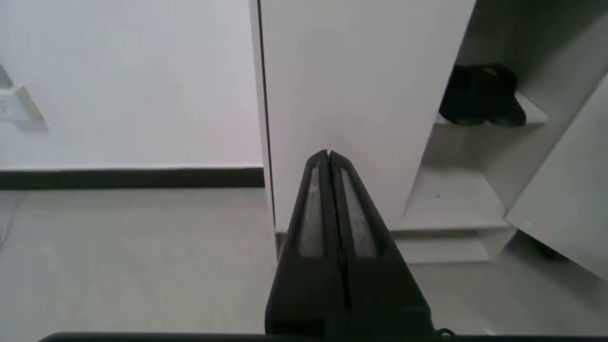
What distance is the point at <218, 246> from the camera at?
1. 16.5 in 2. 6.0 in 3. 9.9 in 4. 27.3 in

4

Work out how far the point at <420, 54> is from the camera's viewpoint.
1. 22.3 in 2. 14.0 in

2

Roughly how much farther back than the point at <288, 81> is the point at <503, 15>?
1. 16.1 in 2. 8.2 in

2

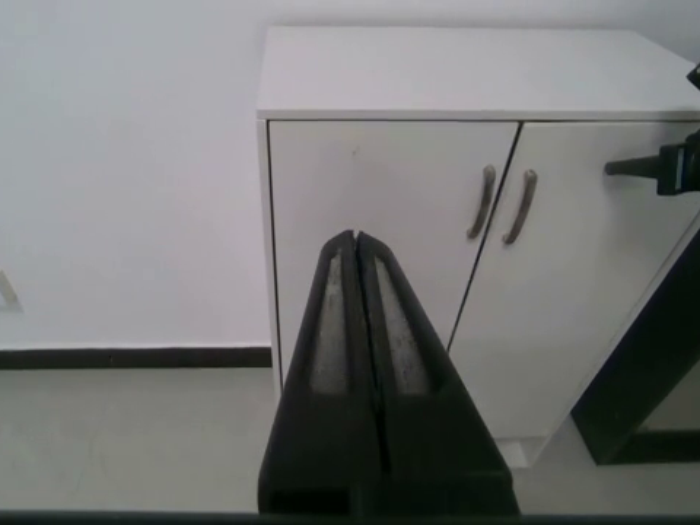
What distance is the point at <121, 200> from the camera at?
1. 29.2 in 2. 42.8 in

1

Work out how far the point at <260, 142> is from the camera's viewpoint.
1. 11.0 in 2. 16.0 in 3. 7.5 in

2

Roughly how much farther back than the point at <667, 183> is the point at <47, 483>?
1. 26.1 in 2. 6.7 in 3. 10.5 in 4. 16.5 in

4

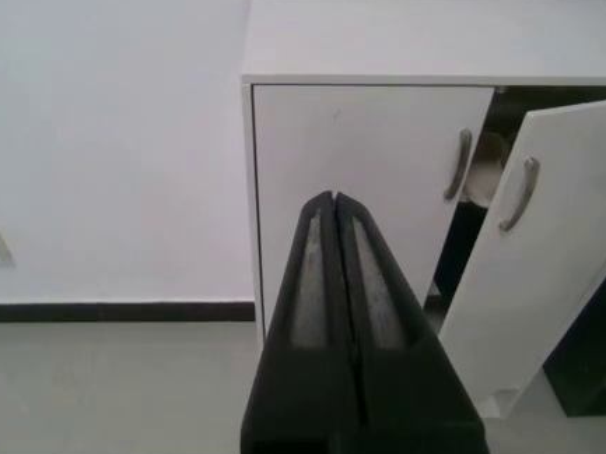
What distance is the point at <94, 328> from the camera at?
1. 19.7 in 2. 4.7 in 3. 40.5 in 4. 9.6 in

3

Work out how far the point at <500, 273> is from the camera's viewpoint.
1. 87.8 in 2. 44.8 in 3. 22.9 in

3

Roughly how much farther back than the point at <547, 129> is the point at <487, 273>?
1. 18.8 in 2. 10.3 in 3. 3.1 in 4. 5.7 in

4

